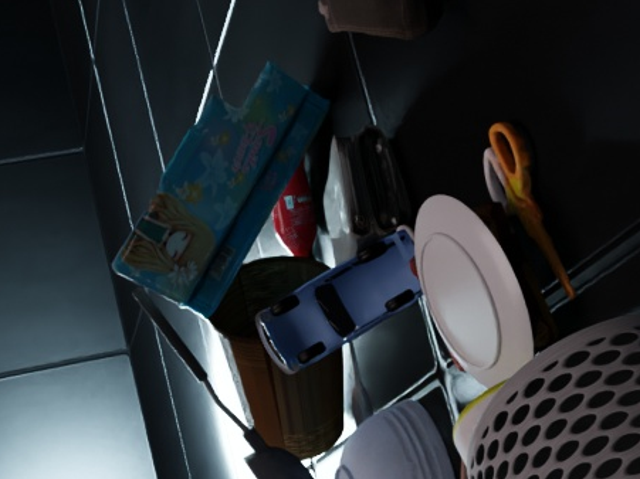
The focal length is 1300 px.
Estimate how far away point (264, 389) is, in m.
1.198
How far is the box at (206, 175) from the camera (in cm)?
115.9
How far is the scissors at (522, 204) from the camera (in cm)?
80.0
